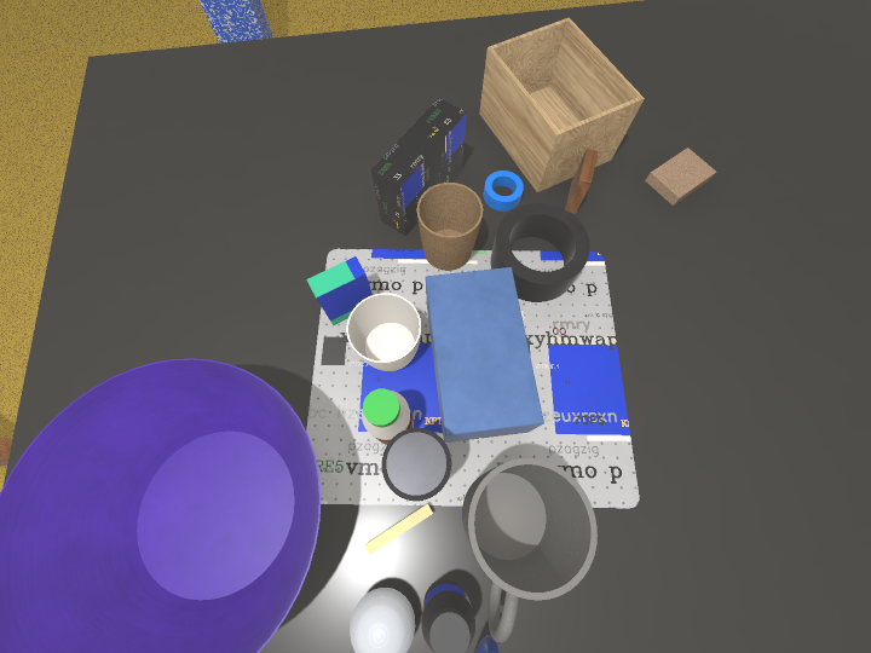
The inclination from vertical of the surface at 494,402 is 90°.
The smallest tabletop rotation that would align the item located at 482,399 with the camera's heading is 7°.
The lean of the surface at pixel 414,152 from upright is 90°.
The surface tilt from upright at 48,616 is 26°.
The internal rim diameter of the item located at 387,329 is 7 cm.
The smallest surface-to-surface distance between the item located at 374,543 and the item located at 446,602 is 5 cm.
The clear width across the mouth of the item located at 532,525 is 9 cm.
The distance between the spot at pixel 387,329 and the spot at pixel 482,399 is 15 cm.
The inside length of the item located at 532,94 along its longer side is 15 cm.
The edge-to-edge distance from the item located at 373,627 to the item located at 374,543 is 3 cm.
